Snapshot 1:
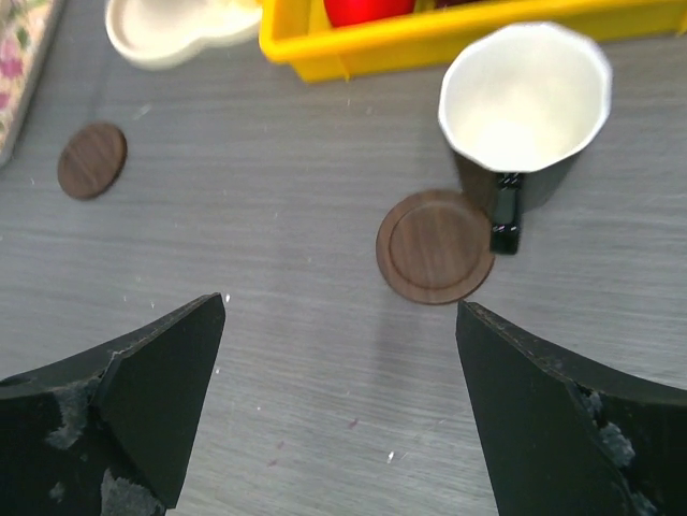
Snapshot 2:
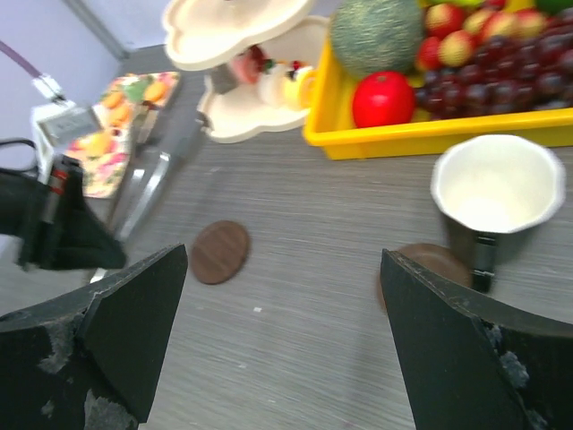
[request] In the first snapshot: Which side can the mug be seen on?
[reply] right
